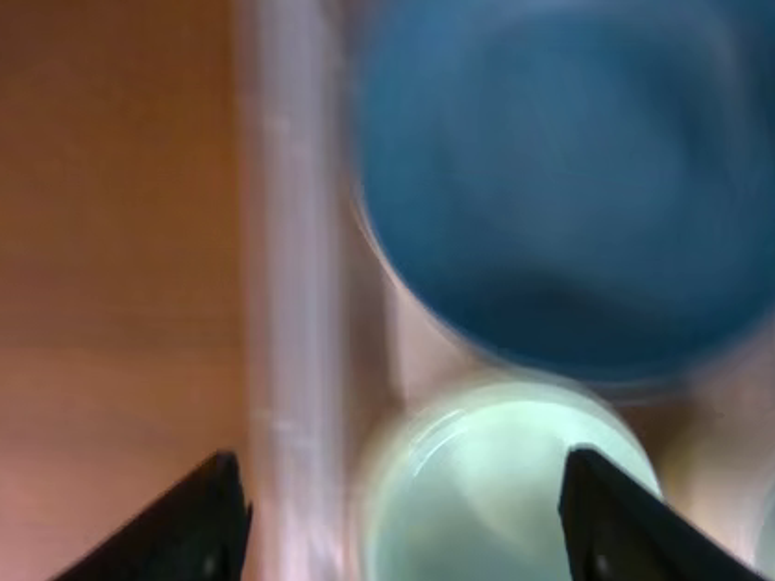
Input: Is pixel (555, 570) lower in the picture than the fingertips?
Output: Yes.
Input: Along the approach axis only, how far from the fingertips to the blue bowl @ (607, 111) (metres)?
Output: 0.223 metres more.
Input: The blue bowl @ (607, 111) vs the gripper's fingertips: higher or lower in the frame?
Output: The blue bowl @ (607, 111) is higher in the frame.
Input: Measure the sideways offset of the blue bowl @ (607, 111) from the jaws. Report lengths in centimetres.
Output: 9.5 centimetres to the right, roughly.
